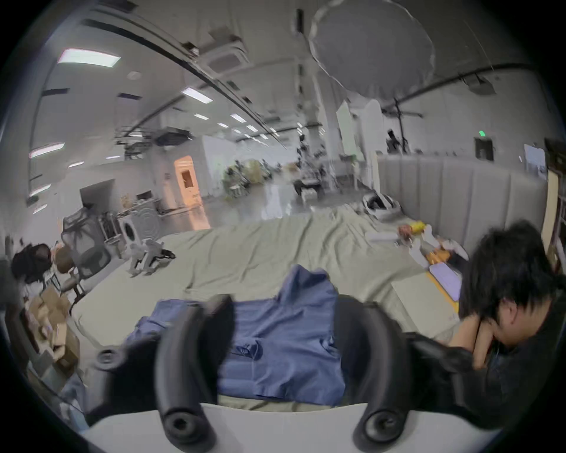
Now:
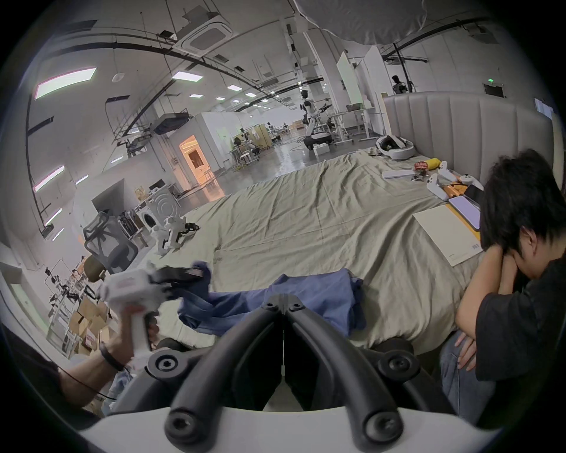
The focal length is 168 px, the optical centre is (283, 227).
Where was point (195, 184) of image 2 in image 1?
[181, 204]
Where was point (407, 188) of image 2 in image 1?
[388, 253]
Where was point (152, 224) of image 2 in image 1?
[130, 236]
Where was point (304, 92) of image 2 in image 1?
[302, 135]
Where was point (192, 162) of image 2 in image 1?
[183, 182]
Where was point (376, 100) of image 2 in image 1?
[368, 154]
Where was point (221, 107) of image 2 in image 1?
[222, 134]
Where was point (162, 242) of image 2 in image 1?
[135, 262]
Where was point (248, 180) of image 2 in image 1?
[233, 213]
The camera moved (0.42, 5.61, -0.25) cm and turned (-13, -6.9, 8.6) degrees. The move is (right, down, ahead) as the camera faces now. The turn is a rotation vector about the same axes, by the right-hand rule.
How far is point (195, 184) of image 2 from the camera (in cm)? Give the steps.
In image 1: (181, 204)
Lens distortion: too large to triangulate
Depth ~ 705.4 cm
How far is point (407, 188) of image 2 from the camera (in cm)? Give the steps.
In image 1: (388, 253)
Lens distortion: too large to triangulate
Depth ~ 50.7 cm
